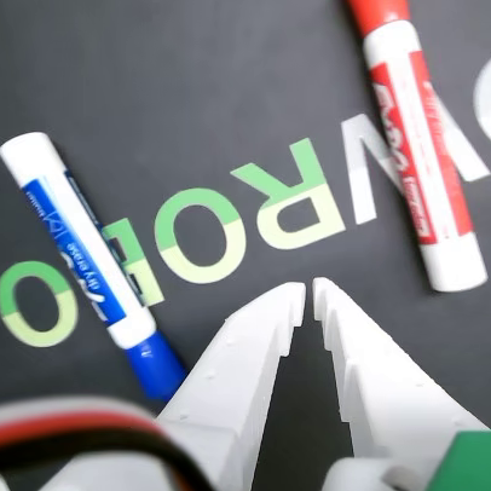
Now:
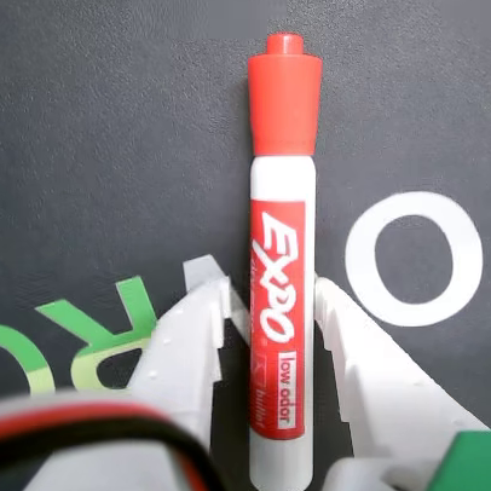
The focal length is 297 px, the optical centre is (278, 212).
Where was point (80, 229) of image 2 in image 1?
[261, 106]
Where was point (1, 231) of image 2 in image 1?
[203, 115]
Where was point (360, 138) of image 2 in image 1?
[481, 1]
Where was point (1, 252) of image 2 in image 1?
[203, 131]
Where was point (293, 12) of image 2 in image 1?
out of view
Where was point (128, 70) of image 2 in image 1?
out of view
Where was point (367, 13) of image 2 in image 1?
out of view
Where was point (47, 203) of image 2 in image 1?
[236, 89]
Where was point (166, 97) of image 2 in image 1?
out of view
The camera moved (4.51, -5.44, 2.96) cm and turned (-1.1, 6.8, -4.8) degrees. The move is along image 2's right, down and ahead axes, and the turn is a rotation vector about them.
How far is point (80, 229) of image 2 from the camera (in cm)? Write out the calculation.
In image 1: (261, 106)
Lens distortion: small
Without the rotation = (261, 106) rotated by (1.1, -6.8, 4.8) degrees = (234, 96)
Parallax in x = 234 - 80 = 154 px
Pixels from centre = 234 - 278 = -44 px
Depth = (focal length * move right - pixels from centre * move ahead) / parallax = (297 * 4.51 - (-44) * 2.96) / 154 = (1339.47 - (-130.24)) / 154 = 1469.71 / 154 = 9.5 cm
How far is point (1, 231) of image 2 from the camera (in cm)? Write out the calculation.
In image 1: (203, 115)
Lens distortion: small
Without the rotation = (203, 115) rotated by (1.1, -6.8, 4.8) degrees = (173, 97)
Parallax in x = 173 - 1 = 172 px
Pixels from centre = 173 - 278 = -105 px
Depth = (focal length * move right - pixels from centre * move ahead) / parallax = (297 * 4.51 - (-105) * 2.96) / 172 = (1339.47 - (-310.8)) / 172 = 1650.27 / 172 = 9.6 cm
